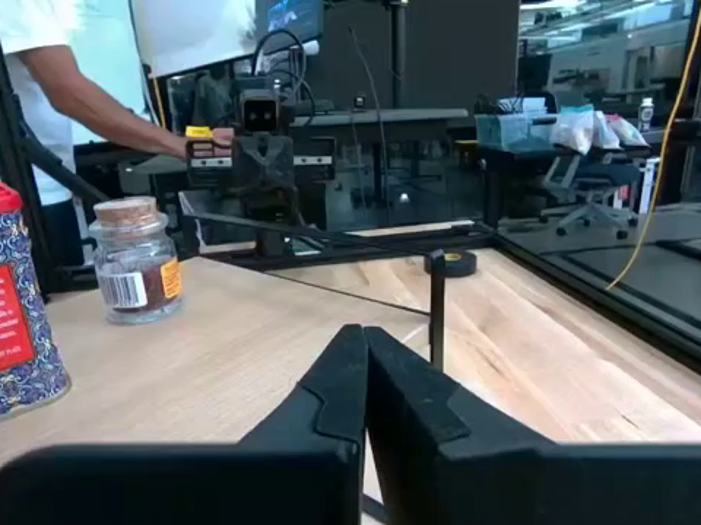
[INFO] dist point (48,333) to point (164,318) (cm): 18
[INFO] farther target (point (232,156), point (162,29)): point (162,29)
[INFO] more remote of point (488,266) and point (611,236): point (611,236)
